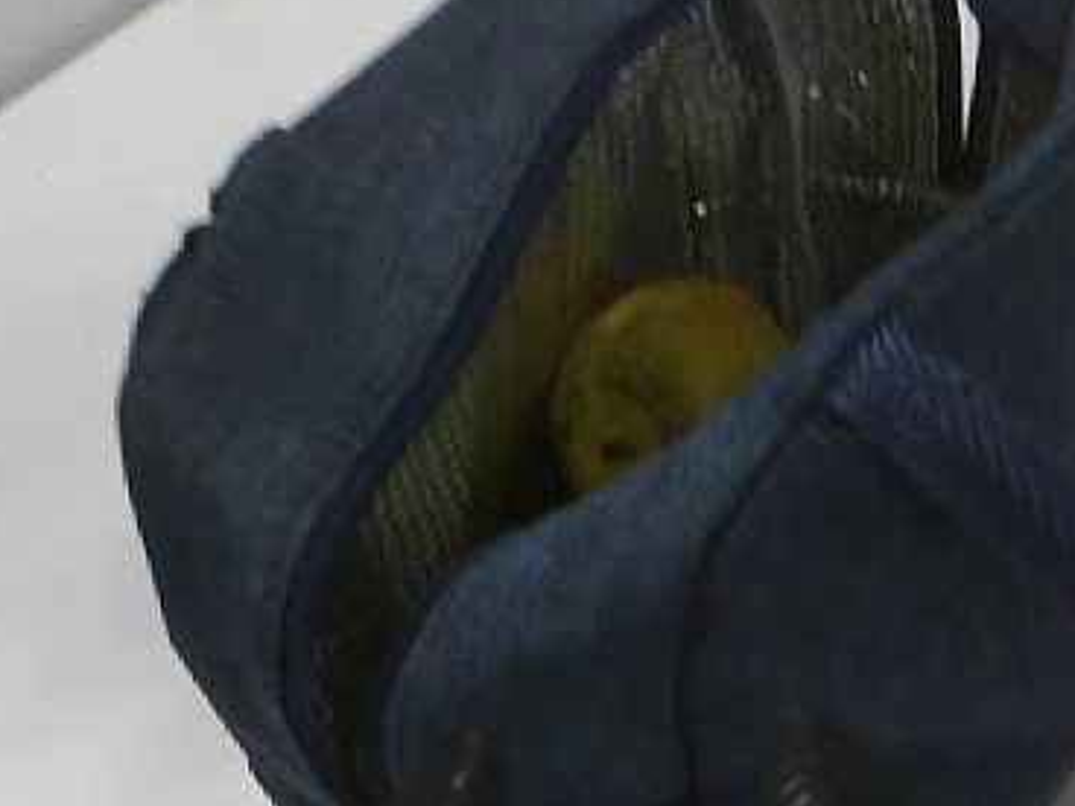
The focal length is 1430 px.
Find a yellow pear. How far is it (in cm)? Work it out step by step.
Location: (664, 372)
Edges: (555, 438), (749, 292)
Apparent size = sqrt((749 - 555)^2 + (438 - 292)^2) = 243 px
Real size: about 6.0 cm
Depth = focal length * real size / apparent size = 1430 * 6.0 / 243 = 35.3 cm
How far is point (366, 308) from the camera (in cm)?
24.5
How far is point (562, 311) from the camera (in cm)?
34.2
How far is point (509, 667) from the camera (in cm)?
22.1
